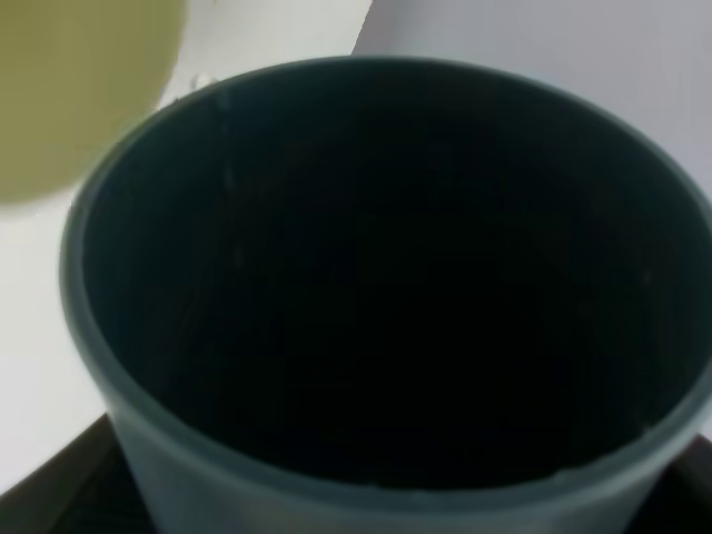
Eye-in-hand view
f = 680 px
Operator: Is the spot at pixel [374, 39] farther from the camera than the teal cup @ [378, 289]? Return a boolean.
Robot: True
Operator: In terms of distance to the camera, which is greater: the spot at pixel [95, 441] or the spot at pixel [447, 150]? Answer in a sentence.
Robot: It would be the spot at pixel [447, 150].
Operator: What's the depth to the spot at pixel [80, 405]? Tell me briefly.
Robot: Approximately 11.8 inches.
